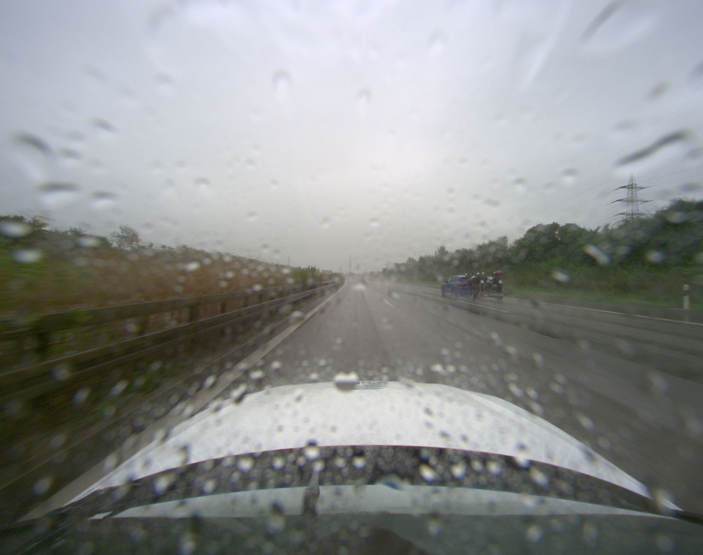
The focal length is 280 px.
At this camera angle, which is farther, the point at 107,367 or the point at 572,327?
the point at 572,327

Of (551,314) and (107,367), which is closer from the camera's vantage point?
(107,367)

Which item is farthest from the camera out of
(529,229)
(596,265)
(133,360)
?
(529,229)

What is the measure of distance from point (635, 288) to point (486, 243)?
27303 millimetres

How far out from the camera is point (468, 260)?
5085 cm

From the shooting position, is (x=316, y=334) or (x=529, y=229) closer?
(x=316, y=334)

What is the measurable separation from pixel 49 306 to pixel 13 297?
10.2 inches

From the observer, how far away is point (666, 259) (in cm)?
1786

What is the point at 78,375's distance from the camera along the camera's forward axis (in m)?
2.98

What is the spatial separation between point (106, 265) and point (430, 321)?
26.9 ft

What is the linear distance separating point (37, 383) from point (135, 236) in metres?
42.4

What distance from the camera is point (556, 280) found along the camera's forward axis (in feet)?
79.6

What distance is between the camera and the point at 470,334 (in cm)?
718

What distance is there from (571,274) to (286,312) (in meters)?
24.3

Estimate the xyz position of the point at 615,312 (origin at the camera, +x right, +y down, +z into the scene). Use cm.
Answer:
(939, 124, 981)

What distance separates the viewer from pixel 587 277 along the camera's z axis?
21004mm

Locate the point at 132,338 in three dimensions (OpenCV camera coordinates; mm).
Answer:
(-2898, 794, 3754)

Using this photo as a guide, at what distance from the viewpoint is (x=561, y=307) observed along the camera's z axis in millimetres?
12161

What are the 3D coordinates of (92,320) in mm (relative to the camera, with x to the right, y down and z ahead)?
(-2887, 470, 3180)

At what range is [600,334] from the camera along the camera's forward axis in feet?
22.5

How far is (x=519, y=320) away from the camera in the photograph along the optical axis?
48.5 feet

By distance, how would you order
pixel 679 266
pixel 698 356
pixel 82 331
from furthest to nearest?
1. pixel 679 266
2. pixel 698 356
3. pixel 82 331

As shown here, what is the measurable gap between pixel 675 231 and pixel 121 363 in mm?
26967
